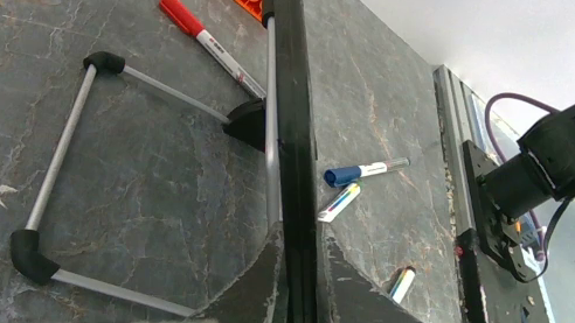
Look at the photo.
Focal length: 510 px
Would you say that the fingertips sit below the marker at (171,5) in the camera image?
Yes.
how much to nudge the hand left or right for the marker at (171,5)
About 106 millimetres to the left, I think.
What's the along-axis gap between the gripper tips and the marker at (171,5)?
Around 265 millimetres forward.
